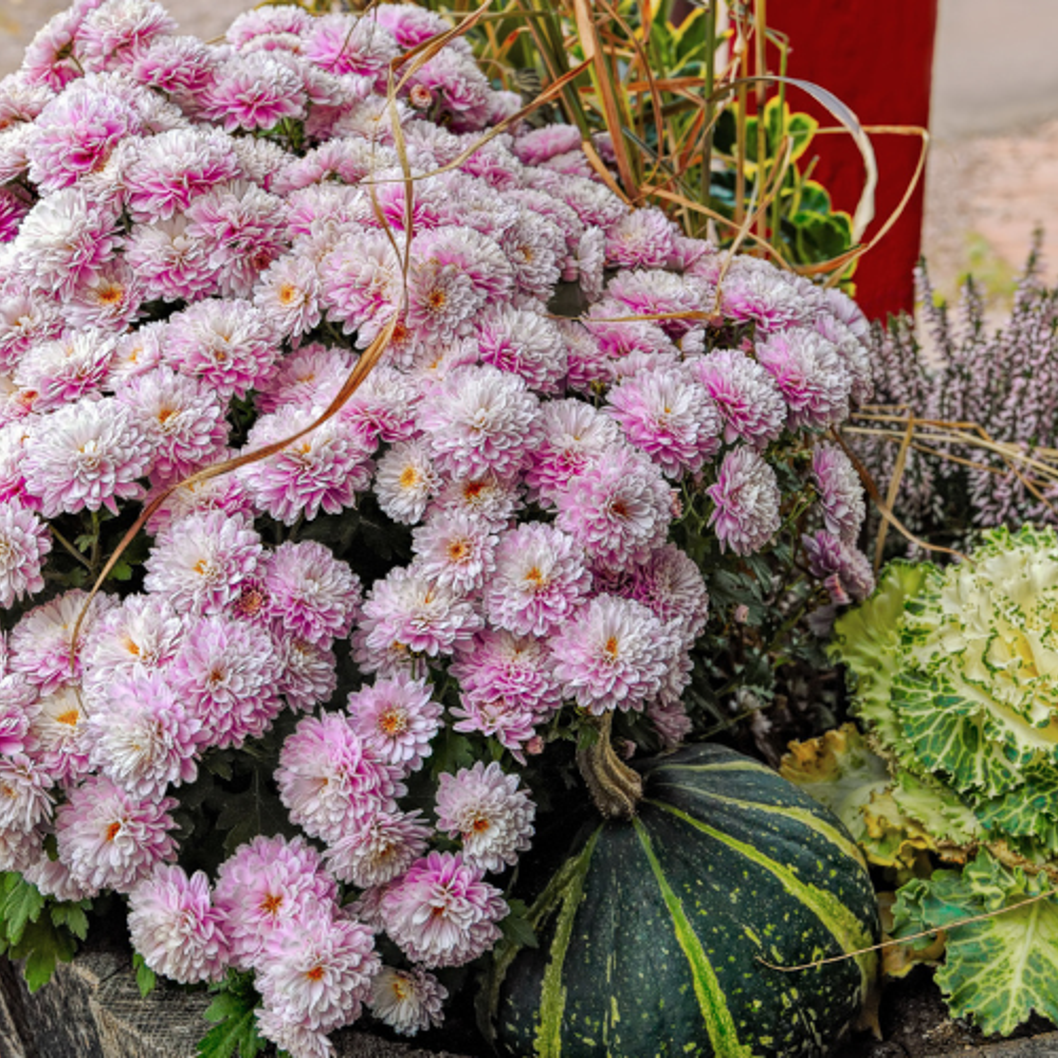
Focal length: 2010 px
Query: What does the pink chrysanthemum flower near (443, 910) measure across?
[A] 44 millimetres
[B] 85 millimetres
Result: [A]
Query: Give the 3D distance separating the green leaf near (1020, 951) and the pink chrysanthemum flower near (443, 910).
[A] 55 millimetres
[B] 26 millimetres
[C] 240 millimetres
[D] 115 millimetres
Result: [C]
